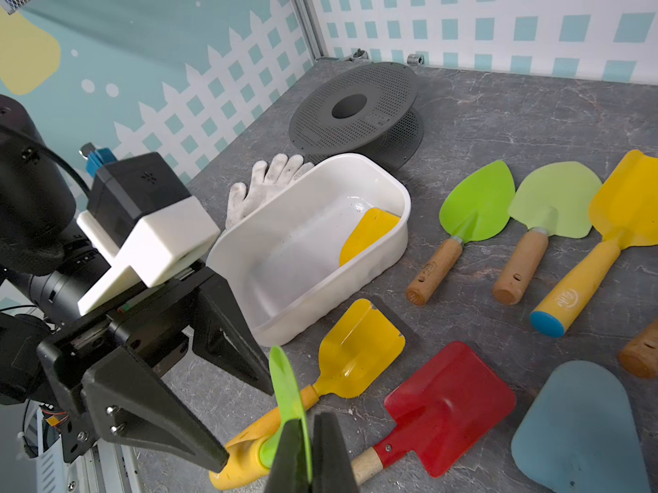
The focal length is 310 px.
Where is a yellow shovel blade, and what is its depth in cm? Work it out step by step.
Location: (369, 228)
Opposite edges: (340, 255), (388, 212)
Size in the image = √((388 − 340)² + (255 − 212)²) = 64 px
Physical size ≈ 7.7 cm
Distance from the camera = focal length × physical size ÷ size in the image = 310 × 7.7 ÷ 64 = 37.3 cm
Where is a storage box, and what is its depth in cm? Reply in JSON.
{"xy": [385, 189], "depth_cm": 38.0}
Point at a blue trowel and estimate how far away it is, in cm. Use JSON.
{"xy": [581, 440], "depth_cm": 22.2}
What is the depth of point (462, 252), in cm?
34.3
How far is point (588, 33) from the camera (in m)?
0.404
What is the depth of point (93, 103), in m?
0.569
